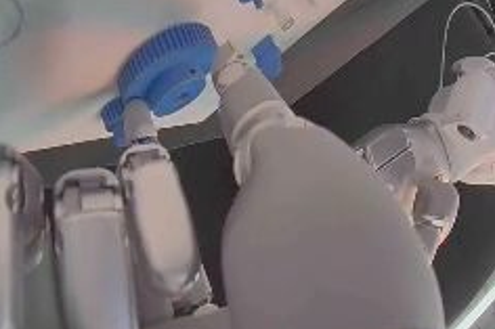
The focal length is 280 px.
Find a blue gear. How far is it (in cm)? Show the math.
Pixel: (168, 72)
Edges: (131, 99), (213, 38)
Span in pixels = √((213 − 131)² + (99 − 38)²) = 102 px
Actual span ≈ 5.1 cm
Depth = focal length × actual span / span in pixels = 280 × 5.1 / 102 = 14.0 cm
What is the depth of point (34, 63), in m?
0.10
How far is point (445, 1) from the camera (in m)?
0.53
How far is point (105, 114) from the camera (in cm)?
16.3
